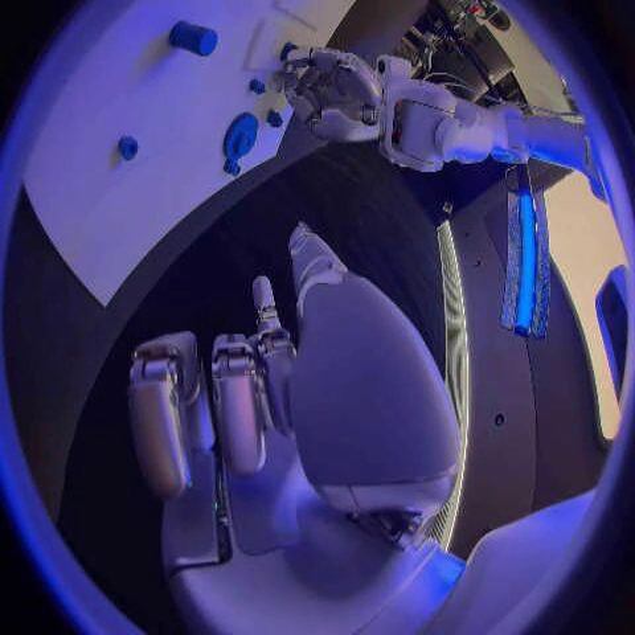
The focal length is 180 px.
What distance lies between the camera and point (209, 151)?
0.168 meters

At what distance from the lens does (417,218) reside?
5.810 feet

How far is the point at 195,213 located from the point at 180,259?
0.237 ft

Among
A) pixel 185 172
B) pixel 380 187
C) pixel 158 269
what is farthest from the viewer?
pixel 380 187

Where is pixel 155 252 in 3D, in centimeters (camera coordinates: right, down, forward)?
(-23.0, -7.7, 19.5)

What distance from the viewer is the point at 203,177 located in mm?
191

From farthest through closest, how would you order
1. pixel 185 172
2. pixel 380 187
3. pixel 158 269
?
pixel 380 187
pixel 158 269
pixel 185 172

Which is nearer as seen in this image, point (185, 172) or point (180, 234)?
point (185, 172)

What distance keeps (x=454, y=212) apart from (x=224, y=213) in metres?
2.881

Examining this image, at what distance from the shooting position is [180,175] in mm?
150

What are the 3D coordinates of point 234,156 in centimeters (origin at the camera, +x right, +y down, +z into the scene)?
(-11.1, -18.5, 20.3)

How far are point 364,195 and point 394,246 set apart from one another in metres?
0.409

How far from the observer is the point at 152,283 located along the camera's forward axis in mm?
223

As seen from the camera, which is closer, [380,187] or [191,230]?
[191,230]

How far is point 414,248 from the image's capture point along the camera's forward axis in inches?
58.71

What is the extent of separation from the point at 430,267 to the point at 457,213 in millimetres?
1132

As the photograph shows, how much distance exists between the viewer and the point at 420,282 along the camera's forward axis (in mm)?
1371

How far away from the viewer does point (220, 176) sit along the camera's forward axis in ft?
0.735

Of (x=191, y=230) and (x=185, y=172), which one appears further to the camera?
(x=191, y=230)

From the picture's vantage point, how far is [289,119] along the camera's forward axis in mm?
269

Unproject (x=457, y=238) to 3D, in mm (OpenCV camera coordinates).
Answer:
(1811, -788, 1718)

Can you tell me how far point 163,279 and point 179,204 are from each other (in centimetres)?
11.9

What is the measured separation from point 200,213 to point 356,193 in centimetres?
124.4
